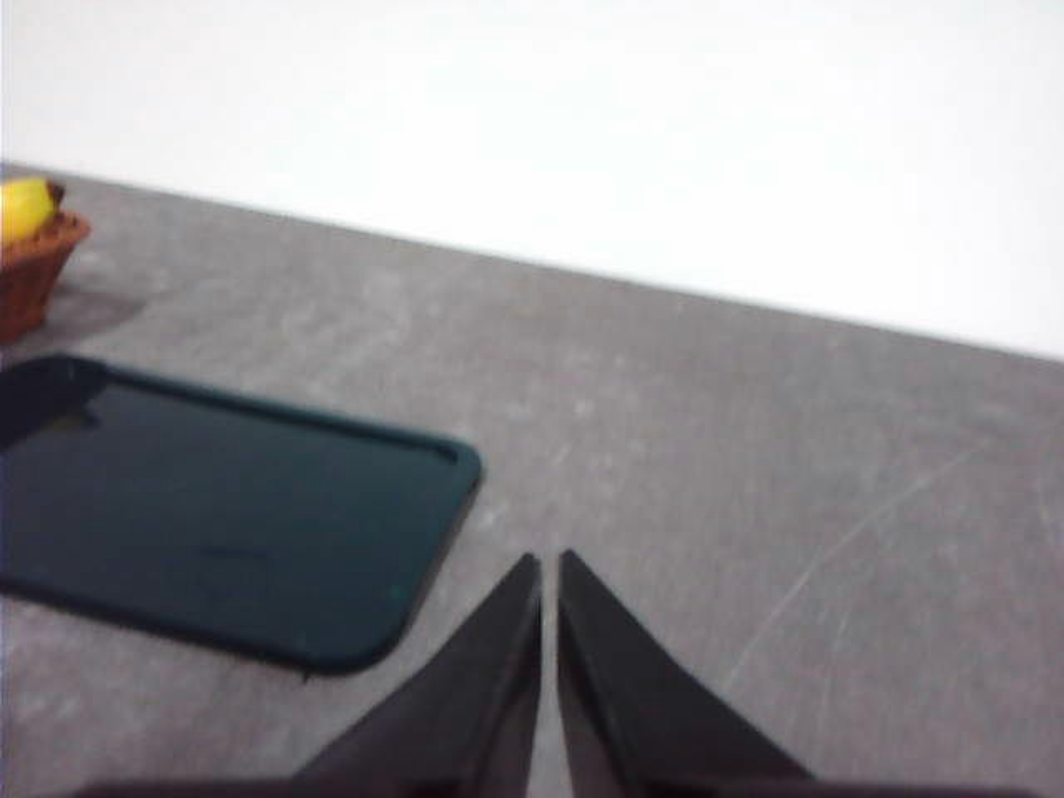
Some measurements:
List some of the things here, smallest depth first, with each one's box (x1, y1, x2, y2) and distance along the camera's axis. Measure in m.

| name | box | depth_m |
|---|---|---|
| dark green tray | [0, 356, 480, 672] | 0.331 |
| brown basket | [0, 213, 91, 344] | 0.436 |
| yellow fruit | [0, 178, 60, 246] | 0.436 |

